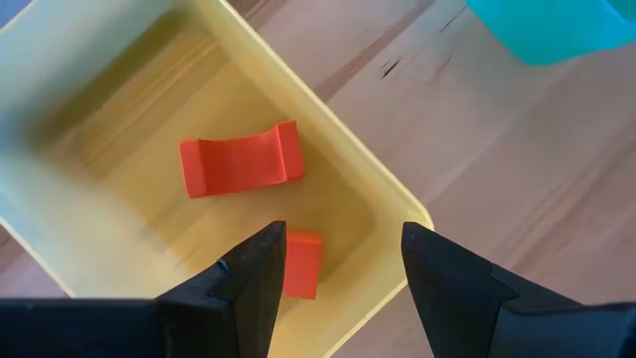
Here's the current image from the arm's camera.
Suppose the image is mirrored top-to-bottom; is the red block at pixel column 239, row 164 then positioned lower in it than the small orange cube at pixel column 303, row 259?
yes
Counting pixel columns from the left edge, does the teal bin at pixel column 551, row 30 come before the middle column?
no
